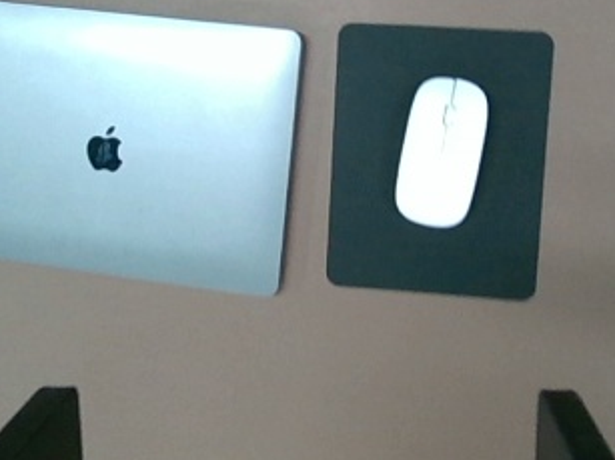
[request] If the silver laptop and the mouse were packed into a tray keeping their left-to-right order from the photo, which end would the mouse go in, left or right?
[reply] Right.
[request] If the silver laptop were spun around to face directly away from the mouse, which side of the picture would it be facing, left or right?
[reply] Left.
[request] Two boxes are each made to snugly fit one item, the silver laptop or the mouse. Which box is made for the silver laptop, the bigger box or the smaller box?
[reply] The bigger box.
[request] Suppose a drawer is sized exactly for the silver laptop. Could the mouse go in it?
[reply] Yes.
